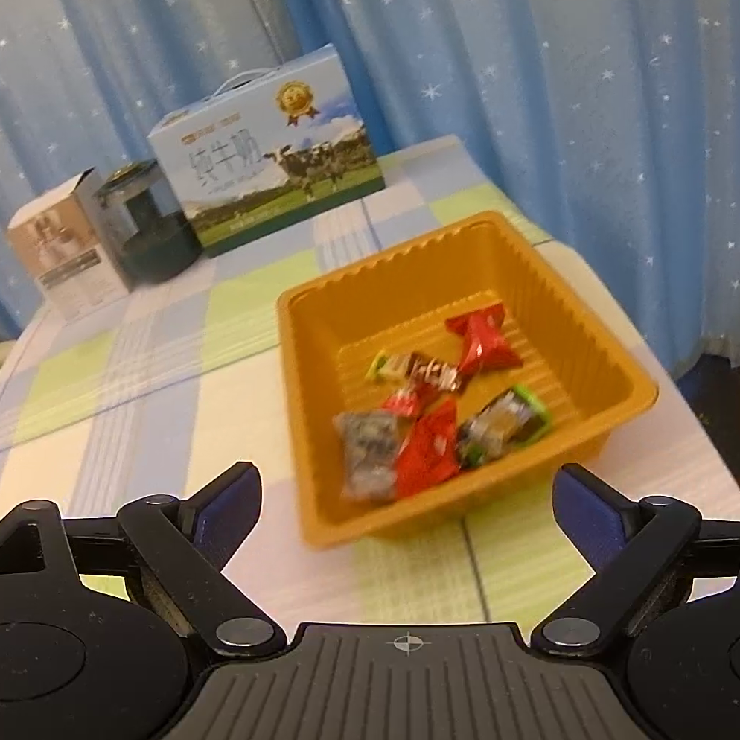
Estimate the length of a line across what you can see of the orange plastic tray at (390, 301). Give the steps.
Real size ≈ 21.4 cm
Edges: (291, 436), (591, 313)
Size in the image = √((591 - 291)² + (436 - 313)²) = 324 px
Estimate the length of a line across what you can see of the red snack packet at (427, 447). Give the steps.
Real size ≈ 3.3 cm
Edges: (400, 449), (454, 447)
Size in the image = √((454 - 400)² + (449 - 447)²) = 54 px
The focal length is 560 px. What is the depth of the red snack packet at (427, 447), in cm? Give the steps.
Distance from the camera = focal length × real size / size in the image = 560 × 3.3 / 54 = 34.2 cm
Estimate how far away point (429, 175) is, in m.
0.750
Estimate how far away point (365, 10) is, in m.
0.751
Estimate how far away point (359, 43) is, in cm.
78.8
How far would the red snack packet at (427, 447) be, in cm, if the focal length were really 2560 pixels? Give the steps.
Distance from the camera = focal length × real size / size in the image = 2560 × 3.3 / 54 = 156.4 cm
